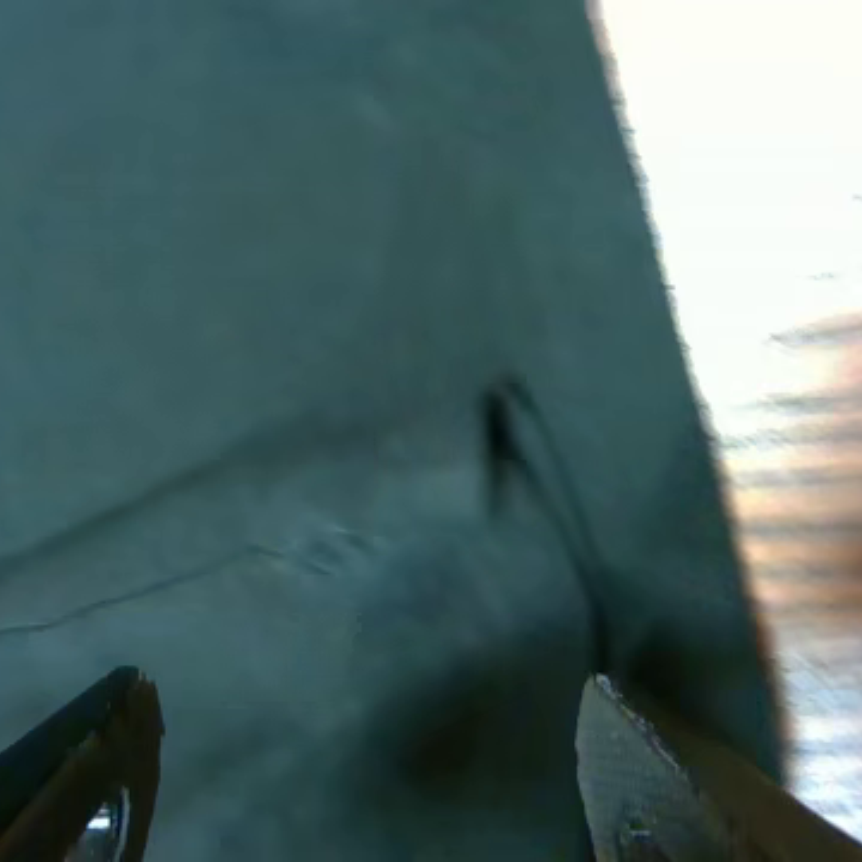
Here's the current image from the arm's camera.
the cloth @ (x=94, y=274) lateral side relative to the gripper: left
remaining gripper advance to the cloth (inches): 3.9
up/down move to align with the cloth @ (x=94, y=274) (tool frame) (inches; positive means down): -1.2
